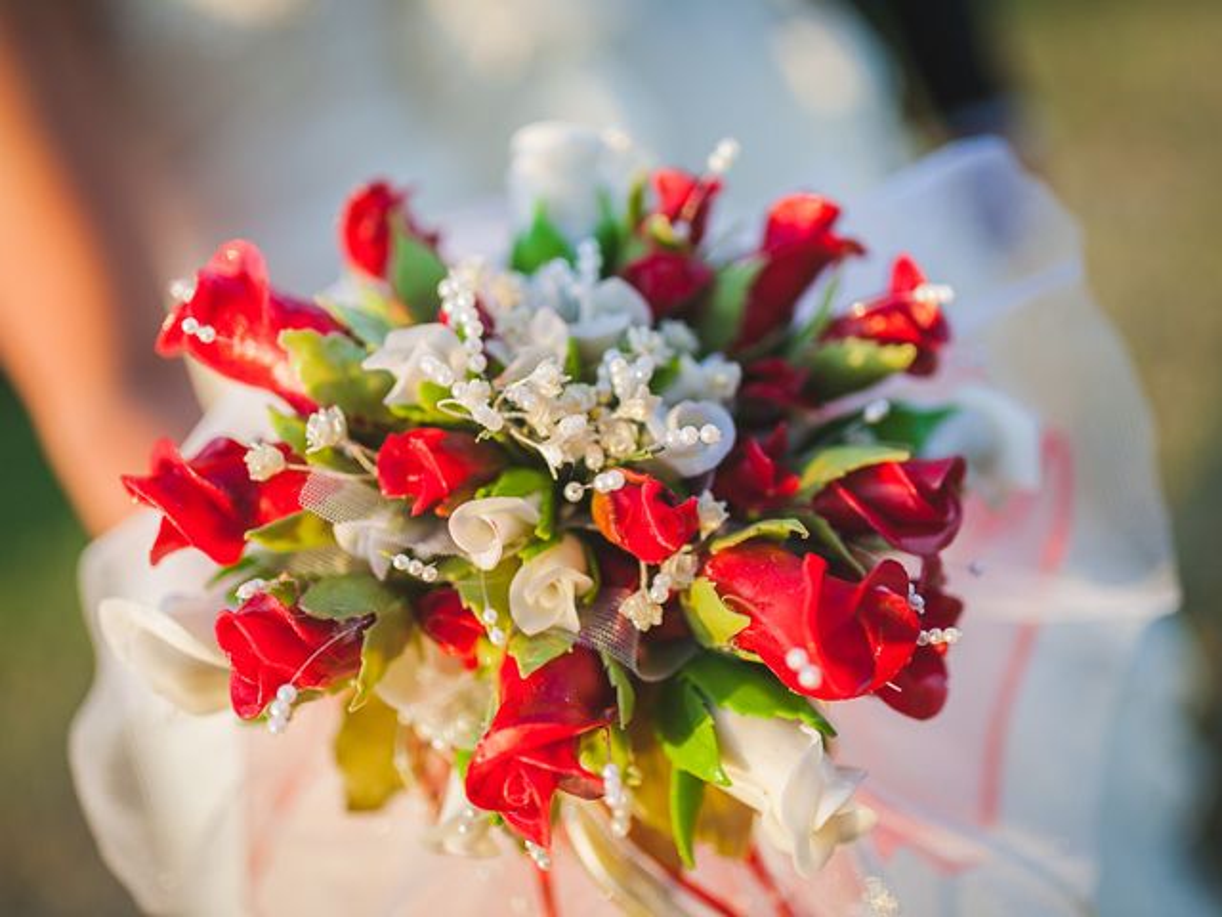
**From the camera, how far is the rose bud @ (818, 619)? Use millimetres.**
Somewhere near 431 mm.

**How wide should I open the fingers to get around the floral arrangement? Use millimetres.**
Probably around 214 mm.

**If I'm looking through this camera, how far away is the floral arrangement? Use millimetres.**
485 mm.

